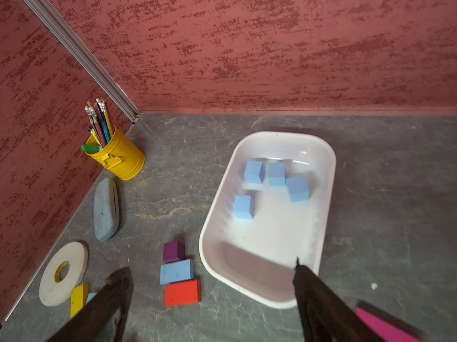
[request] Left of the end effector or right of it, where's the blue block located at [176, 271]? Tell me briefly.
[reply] Left!
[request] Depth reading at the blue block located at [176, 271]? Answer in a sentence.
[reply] It's roughly 13.7in from the lens.
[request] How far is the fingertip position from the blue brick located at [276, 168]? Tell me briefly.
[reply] Approximately 11.4in.
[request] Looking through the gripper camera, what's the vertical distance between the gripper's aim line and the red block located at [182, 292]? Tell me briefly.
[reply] 9.1in down.
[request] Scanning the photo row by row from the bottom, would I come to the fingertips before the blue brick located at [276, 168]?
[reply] Yep.
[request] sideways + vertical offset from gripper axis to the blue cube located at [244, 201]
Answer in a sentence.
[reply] Move 2.2in right and 4.5in down.
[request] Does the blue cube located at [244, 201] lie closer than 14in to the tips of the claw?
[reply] Yep.
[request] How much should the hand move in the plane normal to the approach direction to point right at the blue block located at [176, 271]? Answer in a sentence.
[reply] Go 2.5in left and 8.7in down.
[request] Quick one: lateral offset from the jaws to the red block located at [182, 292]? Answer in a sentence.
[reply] That's 1.9in left.
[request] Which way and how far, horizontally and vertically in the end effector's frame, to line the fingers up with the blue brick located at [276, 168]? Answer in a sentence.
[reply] The gripper should go 4.5in right and 2.8in down.
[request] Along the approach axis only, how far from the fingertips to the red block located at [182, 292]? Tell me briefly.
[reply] 5.6in ahead.
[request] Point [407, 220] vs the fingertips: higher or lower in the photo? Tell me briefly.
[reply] Point [407, 220] is higher in the photo.
